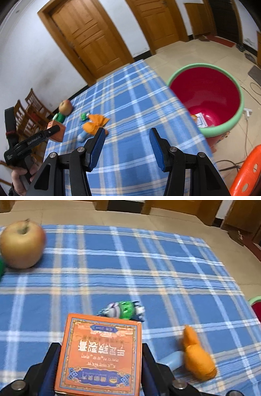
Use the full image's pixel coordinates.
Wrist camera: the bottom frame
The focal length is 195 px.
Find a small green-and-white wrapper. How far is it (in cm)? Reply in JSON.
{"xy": [124, 310], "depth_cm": 22.2}
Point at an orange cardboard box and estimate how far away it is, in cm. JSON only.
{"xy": [99, 354], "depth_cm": 10.2}
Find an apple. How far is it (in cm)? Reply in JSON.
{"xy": [23, 243], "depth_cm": 23.0}
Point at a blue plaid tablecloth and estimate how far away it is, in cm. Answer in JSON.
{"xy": [72, 285], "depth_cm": 25.8}
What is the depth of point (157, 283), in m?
0.29
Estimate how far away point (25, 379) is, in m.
0.08
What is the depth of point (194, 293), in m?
0.29
